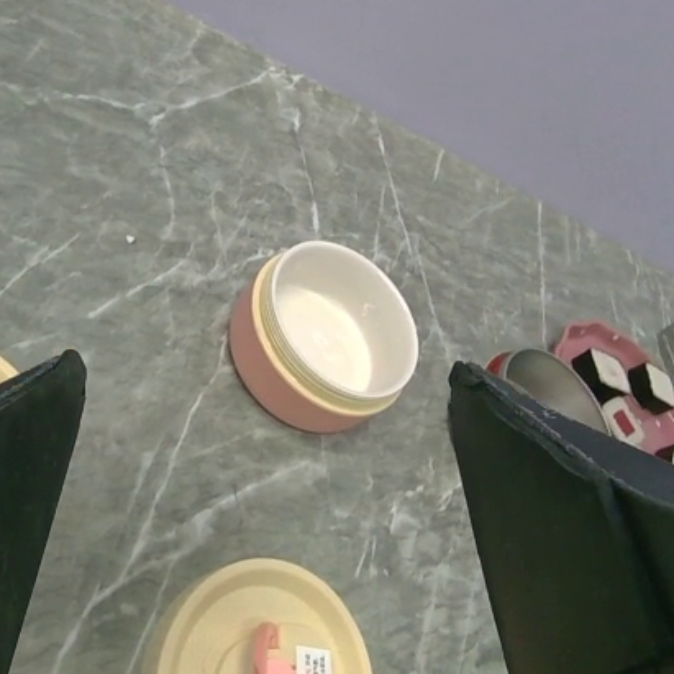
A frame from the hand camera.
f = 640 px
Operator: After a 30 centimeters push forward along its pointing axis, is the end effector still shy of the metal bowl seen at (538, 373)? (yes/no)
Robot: No.
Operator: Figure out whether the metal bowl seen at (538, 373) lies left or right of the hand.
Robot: Right.
